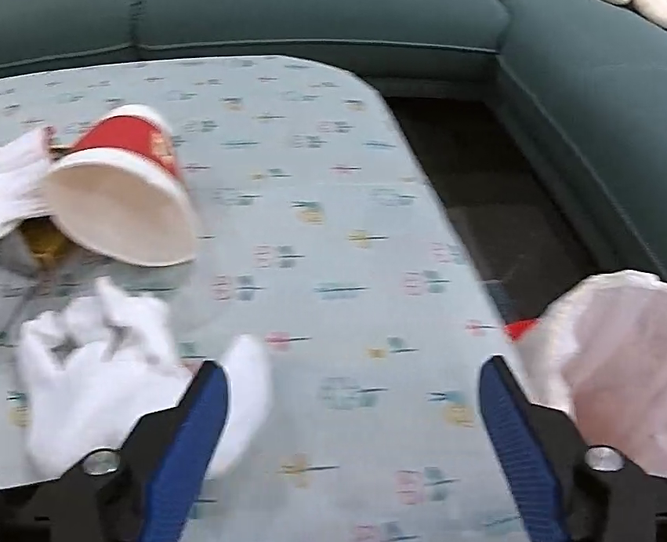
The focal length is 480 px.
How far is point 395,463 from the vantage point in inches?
7.32

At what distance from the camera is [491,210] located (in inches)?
38.84

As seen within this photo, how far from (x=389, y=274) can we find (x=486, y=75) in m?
0.778

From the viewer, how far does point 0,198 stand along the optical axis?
19.6 cm

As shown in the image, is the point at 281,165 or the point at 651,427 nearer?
the point at 281,165

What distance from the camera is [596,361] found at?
397 mm

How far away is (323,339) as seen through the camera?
222 mm

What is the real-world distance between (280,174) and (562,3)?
0.888m

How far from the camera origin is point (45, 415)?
16.2cm

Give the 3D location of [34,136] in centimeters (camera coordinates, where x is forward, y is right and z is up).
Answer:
(21.9, -16.4, 7.0)

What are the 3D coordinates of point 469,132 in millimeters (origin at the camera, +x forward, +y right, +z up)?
(1173, 349, 355)

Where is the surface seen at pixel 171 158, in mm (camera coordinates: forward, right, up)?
(240, -86, 59)

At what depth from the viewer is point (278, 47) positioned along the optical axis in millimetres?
750

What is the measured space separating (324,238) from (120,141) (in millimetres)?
121

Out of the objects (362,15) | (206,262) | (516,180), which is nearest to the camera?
(206,262)

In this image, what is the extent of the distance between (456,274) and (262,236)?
0.107m

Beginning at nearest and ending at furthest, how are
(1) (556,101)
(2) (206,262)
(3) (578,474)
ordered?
(3) (578,474), (2) (206,262), (1) (556,101)

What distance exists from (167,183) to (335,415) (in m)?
0.129

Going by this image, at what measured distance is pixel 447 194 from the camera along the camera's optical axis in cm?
100.5

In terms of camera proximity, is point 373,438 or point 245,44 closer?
point 373,438

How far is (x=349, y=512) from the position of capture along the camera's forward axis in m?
0.171

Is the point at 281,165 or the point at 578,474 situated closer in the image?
the point at 578,474

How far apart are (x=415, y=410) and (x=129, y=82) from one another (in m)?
0.339
